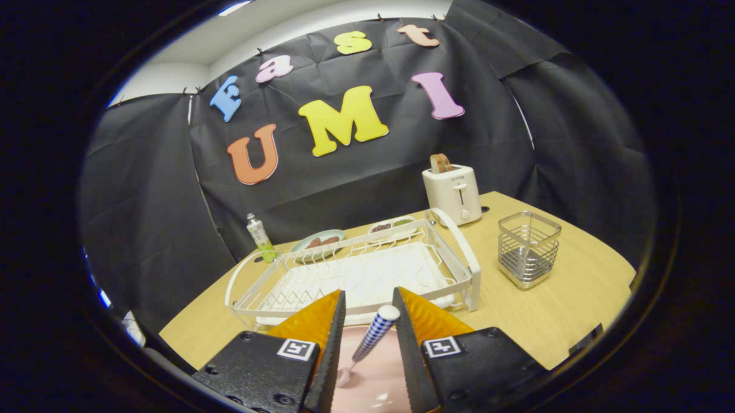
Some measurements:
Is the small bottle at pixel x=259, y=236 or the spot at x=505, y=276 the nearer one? The spot at x=505, y=276
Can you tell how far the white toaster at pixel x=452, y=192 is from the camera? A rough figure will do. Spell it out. Forty-seven centimetres
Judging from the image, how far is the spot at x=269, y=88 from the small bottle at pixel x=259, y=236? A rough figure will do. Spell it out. Eighty-five centimetres
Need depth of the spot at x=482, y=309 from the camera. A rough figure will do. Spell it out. Twenty centimetres
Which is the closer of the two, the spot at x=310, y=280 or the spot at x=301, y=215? The spot at x=310, y=280
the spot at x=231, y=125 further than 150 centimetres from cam No
